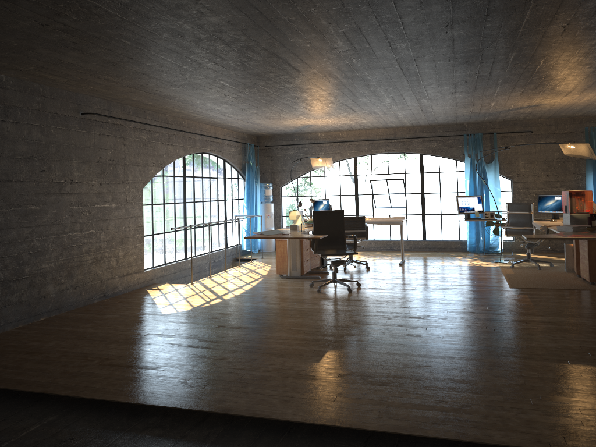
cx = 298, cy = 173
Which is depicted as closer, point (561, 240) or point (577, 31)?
point (577, 31)

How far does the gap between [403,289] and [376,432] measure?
12.2ft

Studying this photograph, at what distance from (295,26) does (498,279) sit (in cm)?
492

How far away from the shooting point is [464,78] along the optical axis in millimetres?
5870

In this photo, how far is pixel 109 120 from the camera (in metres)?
6.62

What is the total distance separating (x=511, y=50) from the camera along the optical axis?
468 centimetres

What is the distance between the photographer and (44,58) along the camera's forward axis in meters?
4.52

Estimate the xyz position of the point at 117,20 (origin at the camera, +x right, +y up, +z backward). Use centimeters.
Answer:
(-126, 107, -359)

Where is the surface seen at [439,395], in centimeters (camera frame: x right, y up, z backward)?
(87, -137, -318)

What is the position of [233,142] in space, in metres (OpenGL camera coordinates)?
(-1.29, 0.61, -10.23)

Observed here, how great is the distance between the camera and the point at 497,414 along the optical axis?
290 cm

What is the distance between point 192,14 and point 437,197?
19.0 m

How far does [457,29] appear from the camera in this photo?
4010 mm

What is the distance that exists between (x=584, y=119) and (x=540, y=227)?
3.92 meters

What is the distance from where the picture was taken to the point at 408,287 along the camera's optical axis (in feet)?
21.8

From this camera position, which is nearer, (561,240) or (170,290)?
(170,290)

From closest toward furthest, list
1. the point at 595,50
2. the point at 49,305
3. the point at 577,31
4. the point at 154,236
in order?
the point at 577,31 → the point at 595,50 → the point at 49,305 → the point at 154,236

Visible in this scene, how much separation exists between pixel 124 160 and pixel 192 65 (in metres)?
2.52

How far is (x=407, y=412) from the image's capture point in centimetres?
296

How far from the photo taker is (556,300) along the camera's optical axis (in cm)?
567

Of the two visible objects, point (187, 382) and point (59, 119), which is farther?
point (59, 119)

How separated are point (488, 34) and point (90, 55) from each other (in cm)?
336

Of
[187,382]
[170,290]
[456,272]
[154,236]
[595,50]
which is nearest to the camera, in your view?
[187,382]
